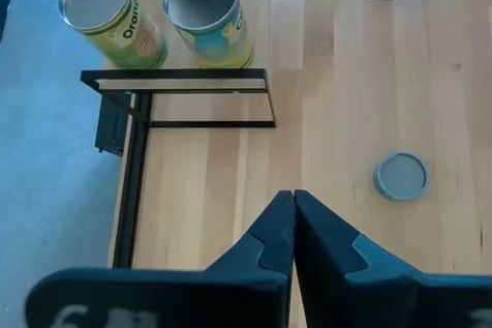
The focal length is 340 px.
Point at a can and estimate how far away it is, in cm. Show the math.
Pixel: (101, 8)
Edge pixels: (93, 43), (136, 0)
Size in pixels = sqrt((136 - 93)^2 + (43 - 0)^2) = 61 px
True size: about 5.7 cm
Depth = focal length * true size / size in pixels = 340 * 5.7 / 61 = 31.8 cm
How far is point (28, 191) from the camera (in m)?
1.438
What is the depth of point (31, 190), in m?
1.438
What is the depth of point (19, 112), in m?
1.539
